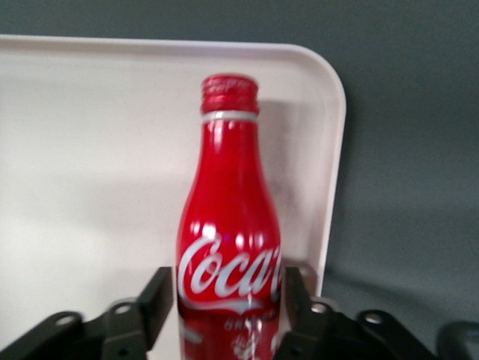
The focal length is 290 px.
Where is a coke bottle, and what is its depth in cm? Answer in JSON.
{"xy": [230, 240], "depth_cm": 12.3}
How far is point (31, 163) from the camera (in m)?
0.208
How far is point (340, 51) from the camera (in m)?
0.168
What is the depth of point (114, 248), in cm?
19.6
